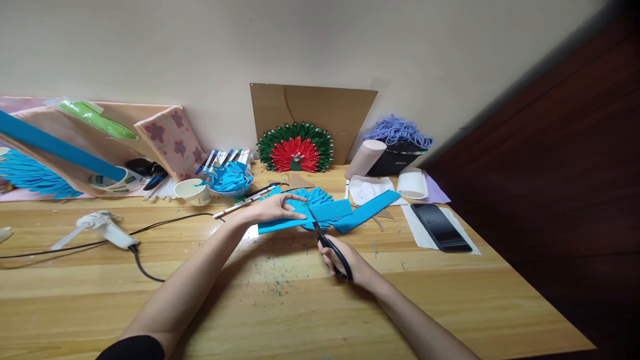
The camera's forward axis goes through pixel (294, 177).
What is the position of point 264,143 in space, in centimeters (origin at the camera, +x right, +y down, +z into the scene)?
(-9.1, -13.7, 47.7)

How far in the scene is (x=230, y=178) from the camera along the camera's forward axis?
39.0 centimetres

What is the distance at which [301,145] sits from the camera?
48.4 centimetres

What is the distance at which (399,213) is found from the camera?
434mm

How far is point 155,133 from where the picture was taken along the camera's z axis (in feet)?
1.03

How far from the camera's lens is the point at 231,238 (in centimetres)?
25.0

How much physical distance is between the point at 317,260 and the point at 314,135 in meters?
0.42

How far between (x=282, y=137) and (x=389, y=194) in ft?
1.30

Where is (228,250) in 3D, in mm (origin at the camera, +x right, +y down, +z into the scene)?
(-106, 156, 253)

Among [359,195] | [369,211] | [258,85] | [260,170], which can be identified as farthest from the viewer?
[260,170]

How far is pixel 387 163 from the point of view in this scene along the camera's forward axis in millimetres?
548

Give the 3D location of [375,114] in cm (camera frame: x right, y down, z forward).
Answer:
(22.7, -23.5, 44.3)

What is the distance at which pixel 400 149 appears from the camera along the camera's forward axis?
44.7 centimetres

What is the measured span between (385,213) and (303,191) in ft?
0.77

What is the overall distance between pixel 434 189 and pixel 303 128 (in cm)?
48.2

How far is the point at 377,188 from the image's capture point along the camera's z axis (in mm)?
497

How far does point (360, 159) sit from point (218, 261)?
430mm

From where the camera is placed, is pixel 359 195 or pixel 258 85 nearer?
pixel 258 85

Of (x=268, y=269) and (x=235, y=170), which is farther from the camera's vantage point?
(x=235, y=170)

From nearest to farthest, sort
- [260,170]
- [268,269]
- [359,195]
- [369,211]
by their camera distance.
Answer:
1. [268,269]
2. [369,211]
3. [359,195]
4. [260,170]

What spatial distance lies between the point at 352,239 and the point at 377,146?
1.018 feet

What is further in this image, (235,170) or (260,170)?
(260,170)

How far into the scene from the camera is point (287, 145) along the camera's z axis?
1.588ft
